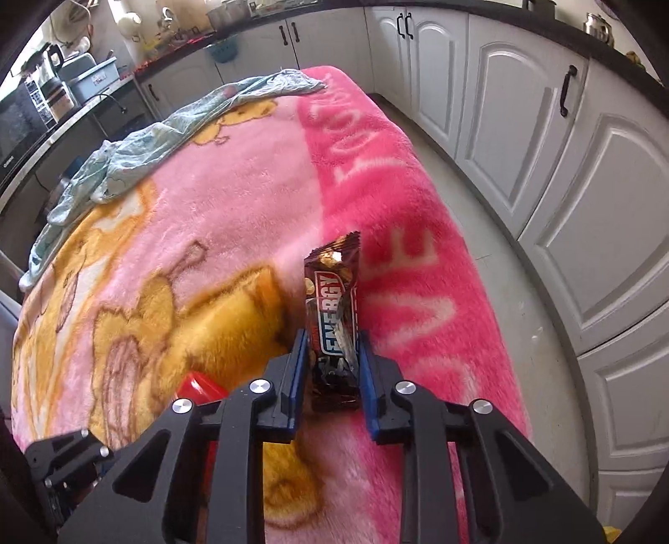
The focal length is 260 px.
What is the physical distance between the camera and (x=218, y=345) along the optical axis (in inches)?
4.77

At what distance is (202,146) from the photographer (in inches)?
10.37

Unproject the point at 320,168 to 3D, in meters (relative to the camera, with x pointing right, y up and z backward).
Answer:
(-0.009, 0.084, -0.189)

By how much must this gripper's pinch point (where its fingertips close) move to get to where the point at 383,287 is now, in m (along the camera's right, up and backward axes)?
(0.025, 0.030, -0.002)

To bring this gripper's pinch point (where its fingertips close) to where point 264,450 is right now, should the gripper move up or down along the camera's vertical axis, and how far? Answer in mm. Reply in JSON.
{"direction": "down", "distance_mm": 48}

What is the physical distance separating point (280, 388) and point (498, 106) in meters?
0.80

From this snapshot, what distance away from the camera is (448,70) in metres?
0.59

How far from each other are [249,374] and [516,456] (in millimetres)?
120

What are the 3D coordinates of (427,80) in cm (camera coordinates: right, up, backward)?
(37.4, 76.6, -74.0)

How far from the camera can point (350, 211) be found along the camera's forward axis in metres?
0.14

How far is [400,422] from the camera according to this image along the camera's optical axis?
0.07 m

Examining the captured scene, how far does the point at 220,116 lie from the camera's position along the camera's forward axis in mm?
312

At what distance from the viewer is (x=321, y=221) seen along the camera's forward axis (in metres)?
0.15

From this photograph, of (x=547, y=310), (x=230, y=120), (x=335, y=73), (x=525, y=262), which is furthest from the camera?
(x=525, y=262)

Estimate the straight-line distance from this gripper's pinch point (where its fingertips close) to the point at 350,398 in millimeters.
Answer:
31

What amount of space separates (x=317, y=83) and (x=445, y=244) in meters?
0.31

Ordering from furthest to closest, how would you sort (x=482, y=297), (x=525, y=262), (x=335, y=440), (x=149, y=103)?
(x=149, y=103)
(x=525, y=262)
(x=482, y=297)
(x=335, y=440)

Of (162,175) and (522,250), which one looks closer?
(162,175)

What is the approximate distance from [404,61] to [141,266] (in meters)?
1.23

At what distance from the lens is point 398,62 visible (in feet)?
2.84

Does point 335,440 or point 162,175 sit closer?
point 335,440

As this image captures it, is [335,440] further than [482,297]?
No

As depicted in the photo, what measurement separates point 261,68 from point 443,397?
151.2cm

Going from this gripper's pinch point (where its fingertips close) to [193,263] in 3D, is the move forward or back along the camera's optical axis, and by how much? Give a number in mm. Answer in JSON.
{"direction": "forward", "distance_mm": 34}

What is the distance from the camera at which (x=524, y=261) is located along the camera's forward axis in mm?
652

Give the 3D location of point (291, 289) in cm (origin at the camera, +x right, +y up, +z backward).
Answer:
(-2.0, -0.7, -12.7)

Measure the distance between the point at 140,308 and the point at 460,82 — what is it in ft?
3.12
